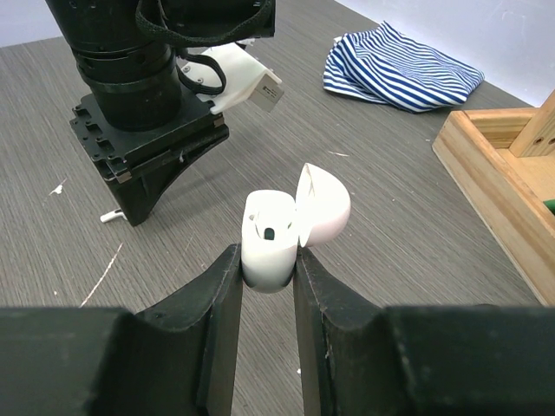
range to the spot at pixel (376, 231) (inches) ... 12.7
the spot at pixel (30, 275) z distance from camera (inches) ... 10.5
camera-to-spot at pixel (94, 118) distance (inches) ... 9.3
